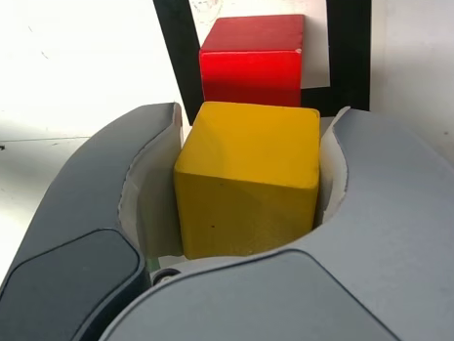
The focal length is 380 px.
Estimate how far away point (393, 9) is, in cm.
16.1
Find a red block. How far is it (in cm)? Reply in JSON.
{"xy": [250, 54], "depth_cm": 14.8}
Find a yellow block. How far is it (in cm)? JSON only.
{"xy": [246, 170], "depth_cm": 10.3}
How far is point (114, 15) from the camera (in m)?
0.197
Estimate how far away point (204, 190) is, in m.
0.106
